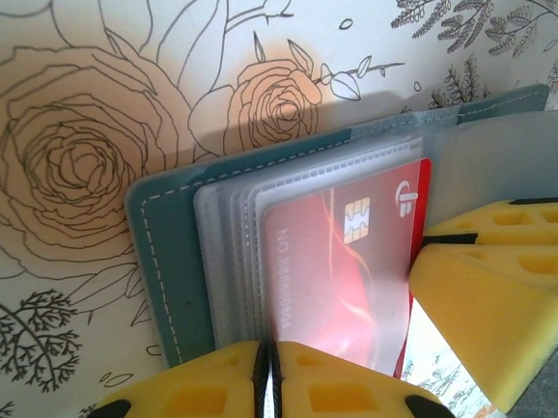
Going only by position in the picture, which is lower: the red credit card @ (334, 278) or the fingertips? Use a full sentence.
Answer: In the picture, the fingertips appear lower than the red credit card @ (334, 278).
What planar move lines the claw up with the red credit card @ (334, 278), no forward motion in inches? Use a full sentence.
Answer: Move 0.7 inches right and 0.7 inches up to align with the red credit card @ (334, 278).
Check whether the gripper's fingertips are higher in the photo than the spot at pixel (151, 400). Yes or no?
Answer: Yes.
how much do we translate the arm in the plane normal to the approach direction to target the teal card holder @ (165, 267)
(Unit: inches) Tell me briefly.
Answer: Approximately 0.9 inches left and 1.1 inches up.
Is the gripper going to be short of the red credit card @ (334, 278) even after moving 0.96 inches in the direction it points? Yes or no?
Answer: no
